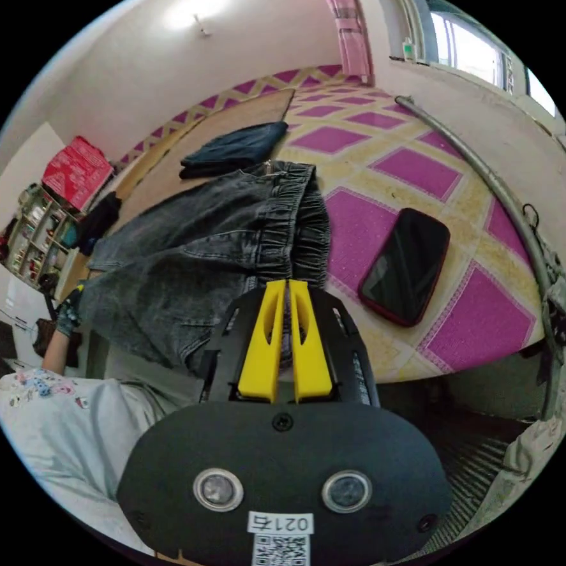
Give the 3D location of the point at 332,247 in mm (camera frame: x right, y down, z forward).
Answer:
(65, -47, 230)

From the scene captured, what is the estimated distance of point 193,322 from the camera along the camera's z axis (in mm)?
236

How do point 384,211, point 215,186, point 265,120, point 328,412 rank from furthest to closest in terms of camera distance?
point 265,120 → point 215,186 → point 384,211 → point 328,412

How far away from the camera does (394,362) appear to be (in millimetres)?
153

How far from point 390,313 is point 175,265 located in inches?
12.52

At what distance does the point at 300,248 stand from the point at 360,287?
0.09m

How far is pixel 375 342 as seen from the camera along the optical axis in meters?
0.17

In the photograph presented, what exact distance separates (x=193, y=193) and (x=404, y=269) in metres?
0.46

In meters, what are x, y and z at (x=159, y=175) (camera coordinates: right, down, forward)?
(-0.584, -0.501, 0.651)

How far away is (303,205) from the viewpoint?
0.25 m

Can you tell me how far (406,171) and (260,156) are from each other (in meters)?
0.33

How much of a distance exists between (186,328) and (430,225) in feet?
1.21

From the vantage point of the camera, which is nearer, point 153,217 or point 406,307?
point 406,307

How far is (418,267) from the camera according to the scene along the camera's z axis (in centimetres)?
17.2

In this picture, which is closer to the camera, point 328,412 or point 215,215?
point 328,412

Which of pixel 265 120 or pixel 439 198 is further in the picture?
pixel 265 120

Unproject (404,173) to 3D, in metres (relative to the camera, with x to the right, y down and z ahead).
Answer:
(0.224, -0.204, 0.253)

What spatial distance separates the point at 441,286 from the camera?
0.536 feet

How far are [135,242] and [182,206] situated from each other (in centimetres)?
19.6

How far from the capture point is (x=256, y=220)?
0.827ft

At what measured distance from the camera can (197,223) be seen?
305 mm

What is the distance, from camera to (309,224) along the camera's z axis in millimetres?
243

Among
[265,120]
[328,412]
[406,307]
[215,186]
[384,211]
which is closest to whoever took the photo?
[328,412]
